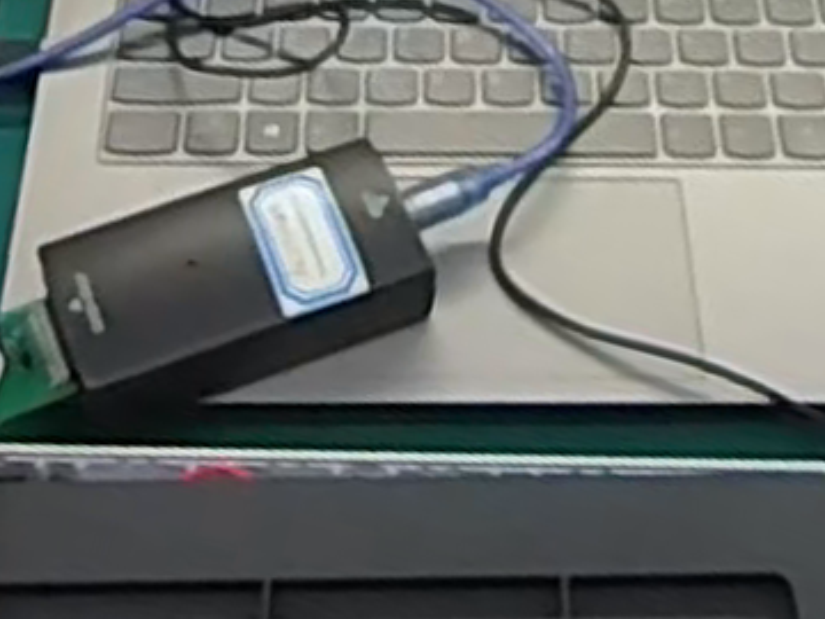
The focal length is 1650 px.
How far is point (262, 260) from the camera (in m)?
0.464
